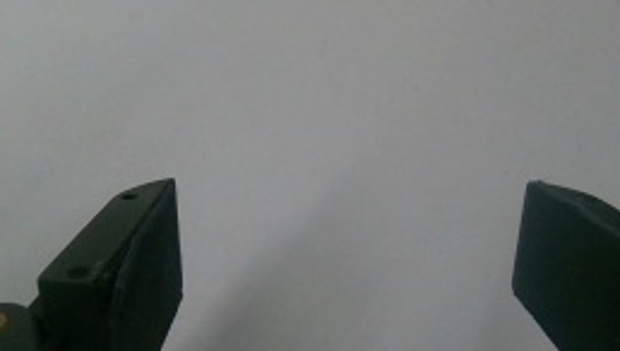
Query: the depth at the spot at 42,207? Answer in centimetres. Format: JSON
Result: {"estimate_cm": 13.9}
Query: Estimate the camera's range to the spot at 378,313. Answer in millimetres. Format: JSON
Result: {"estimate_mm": 142}
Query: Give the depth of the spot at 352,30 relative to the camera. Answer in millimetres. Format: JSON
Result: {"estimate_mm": 194}
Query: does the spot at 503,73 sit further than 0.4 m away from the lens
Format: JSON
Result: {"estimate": false}
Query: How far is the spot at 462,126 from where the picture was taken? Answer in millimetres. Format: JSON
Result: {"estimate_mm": 180}
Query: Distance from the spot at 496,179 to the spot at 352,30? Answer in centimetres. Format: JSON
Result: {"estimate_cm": 7.4}
